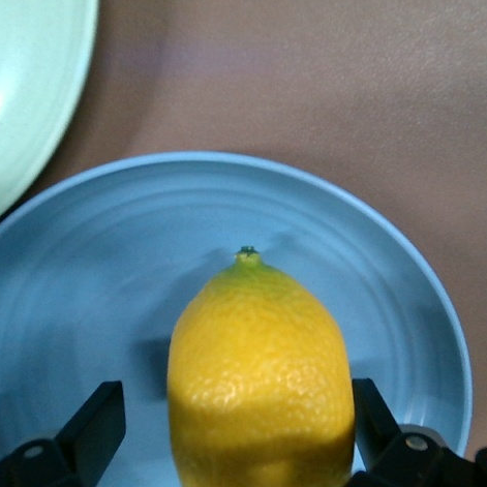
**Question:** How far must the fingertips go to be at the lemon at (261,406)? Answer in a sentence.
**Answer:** It's 6.2 centimeters.

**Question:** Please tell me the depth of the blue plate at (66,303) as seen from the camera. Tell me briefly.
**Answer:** Around 14.9 centimeters.

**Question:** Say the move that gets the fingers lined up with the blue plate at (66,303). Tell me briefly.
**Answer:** 6.4 centimeters to the left and 3.7 centimeters up.

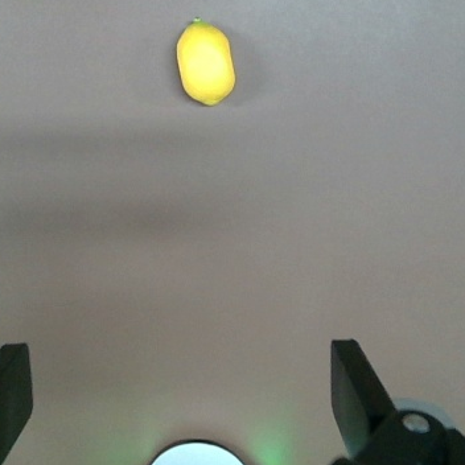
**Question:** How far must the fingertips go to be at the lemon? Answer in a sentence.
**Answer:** It's 39.2 centimeters.

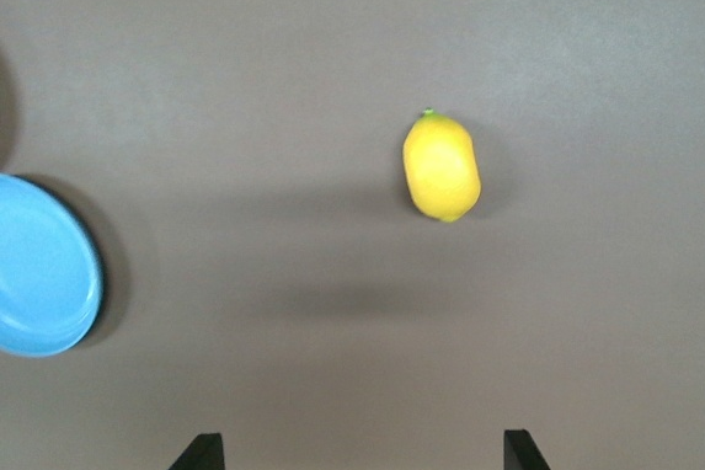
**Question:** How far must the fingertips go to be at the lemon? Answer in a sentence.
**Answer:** It's 24.7 centimeters.

